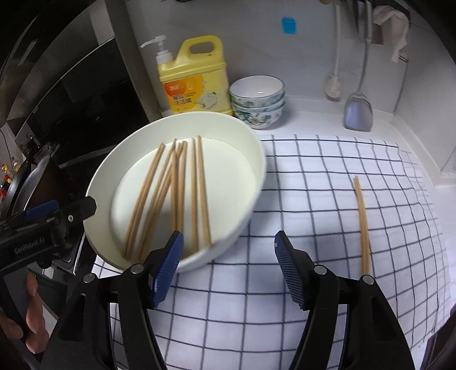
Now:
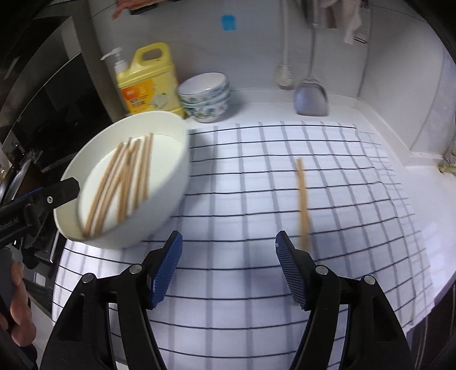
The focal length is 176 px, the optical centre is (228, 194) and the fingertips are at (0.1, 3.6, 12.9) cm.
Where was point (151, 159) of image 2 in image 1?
[204, 165]
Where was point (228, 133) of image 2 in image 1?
[286, 144]
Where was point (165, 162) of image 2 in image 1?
[223, 170]
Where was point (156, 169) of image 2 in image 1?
[212, 177]
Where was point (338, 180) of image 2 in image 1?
[388, 200]
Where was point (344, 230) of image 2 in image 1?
[393, 249]
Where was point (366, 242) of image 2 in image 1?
[408, 260]
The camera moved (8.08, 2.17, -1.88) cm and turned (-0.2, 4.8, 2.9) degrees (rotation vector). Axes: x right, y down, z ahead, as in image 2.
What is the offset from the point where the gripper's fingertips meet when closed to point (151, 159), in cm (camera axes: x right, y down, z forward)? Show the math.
Same point in image 1: (204, 165)
Lens distortion: too large to triangulate
Estimated depth ≈ 30.7 cm
Right of the camera ≈ -14.7 cm
Down from the camera ≈ -6.7 cm
From the fingertips = (right, down, depth) − fingertips = (-14.7, -6.7, 30.7) − (0.1, 3.6, 12.9) = (-14.8, -10.3, 17.8) cm
Between the fingers? no
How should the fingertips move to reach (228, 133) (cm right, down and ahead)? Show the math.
Same point in image 1: (286, 144)
Lens distortion: too large to triangulate
Estimated depth ≈ 34.5 cm
Right of the camera ≈ -0.1 cm
Down from the camera ≈ -12.4 cm
From the fingertips = (right, down, depth) − fingertips = (-0.1, -12.4, 34.5) − (0.1, 3.6, 12.9) = (-0.2, -16.0, 21.6) cm
Between the fingers? no
